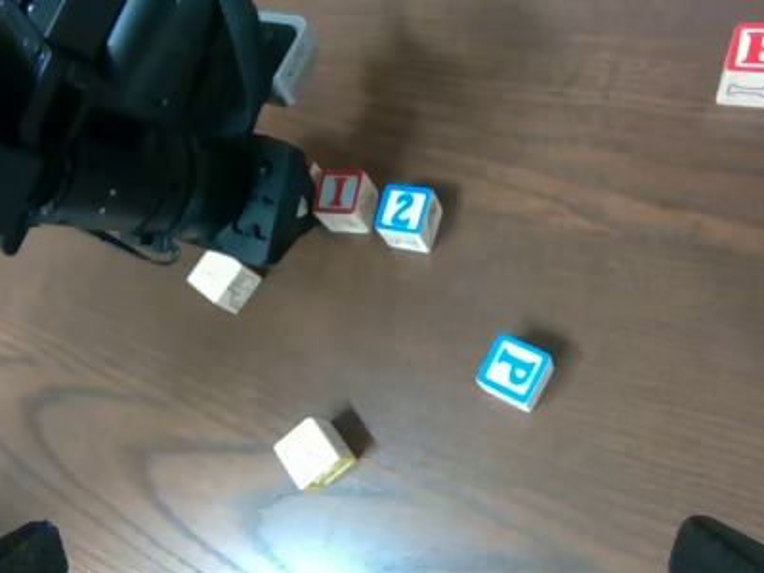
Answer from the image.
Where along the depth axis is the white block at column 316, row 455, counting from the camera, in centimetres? 35.1 centimetres
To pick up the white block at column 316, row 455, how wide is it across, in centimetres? 3.5 centimetres
